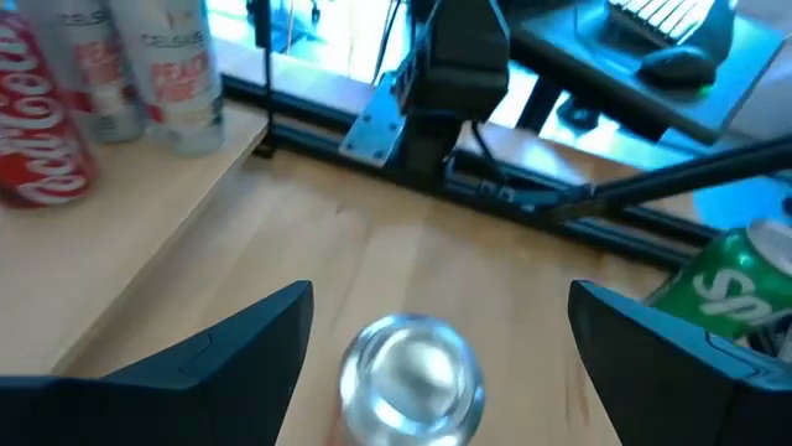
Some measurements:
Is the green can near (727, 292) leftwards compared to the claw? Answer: no
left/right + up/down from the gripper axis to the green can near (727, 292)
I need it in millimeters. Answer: Move 229 mm right and 88 mm down.
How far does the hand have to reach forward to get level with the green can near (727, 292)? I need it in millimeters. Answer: Roughly 160 mm.
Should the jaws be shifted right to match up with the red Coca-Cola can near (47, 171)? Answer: no
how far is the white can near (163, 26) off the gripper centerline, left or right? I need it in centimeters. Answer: Looks like 16.2 cm left.
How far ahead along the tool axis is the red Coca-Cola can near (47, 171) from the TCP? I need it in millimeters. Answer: The red Coca-Cola can near (47, 171): 151 mm.
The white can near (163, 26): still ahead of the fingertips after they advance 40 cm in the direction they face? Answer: no
